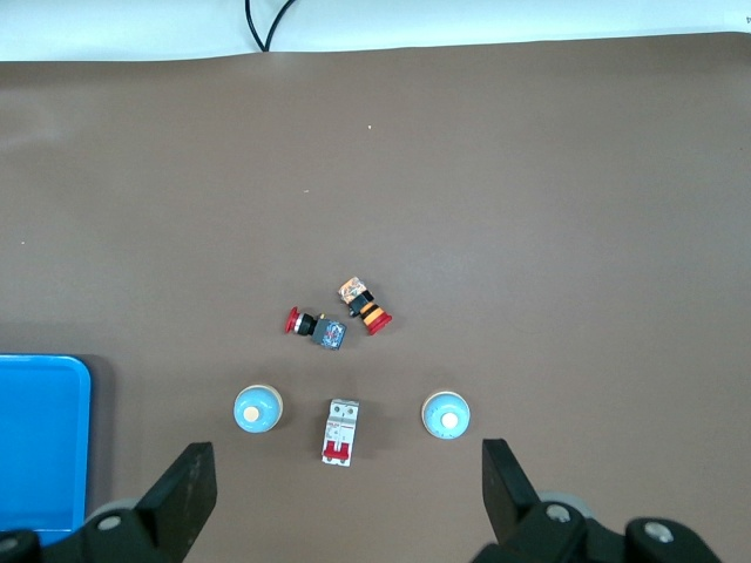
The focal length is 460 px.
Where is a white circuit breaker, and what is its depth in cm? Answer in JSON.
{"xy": [343, 411], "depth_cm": 58.1}
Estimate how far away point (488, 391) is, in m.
0.63
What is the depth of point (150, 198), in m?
0.64
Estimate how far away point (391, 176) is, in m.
0.64
